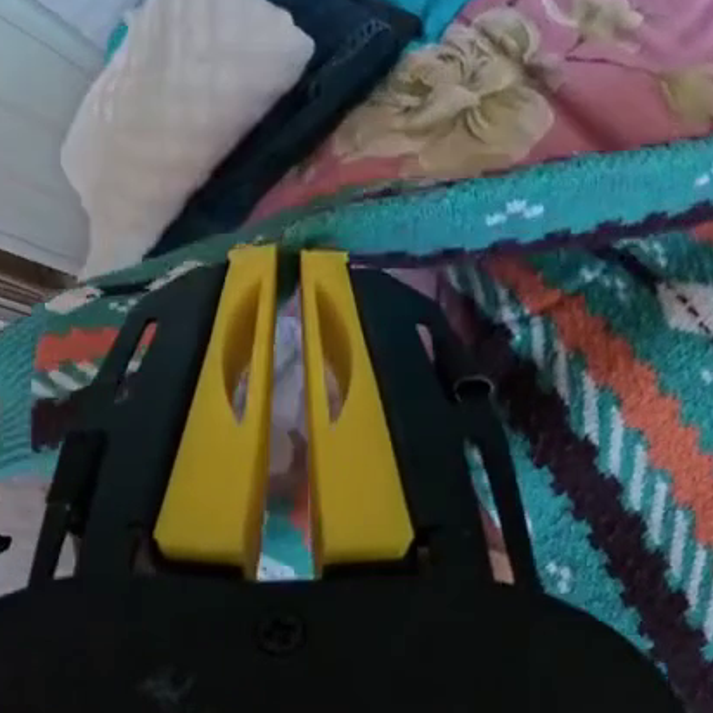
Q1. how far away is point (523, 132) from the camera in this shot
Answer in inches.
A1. It's roughly 10.4 inches from the lens.

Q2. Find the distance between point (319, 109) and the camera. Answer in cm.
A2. I'd estimate 31.0 centimetres.

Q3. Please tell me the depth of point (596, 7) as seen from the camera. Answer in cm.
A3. It's about 25.0 centimetres away.

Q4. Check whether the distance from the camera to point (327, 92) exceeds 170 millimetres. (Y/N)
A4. Y

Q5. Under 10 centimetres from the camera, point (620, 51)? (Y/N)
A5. N

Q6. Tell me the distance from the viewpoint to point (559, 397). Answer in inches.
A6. I'd say 8.4 inches.

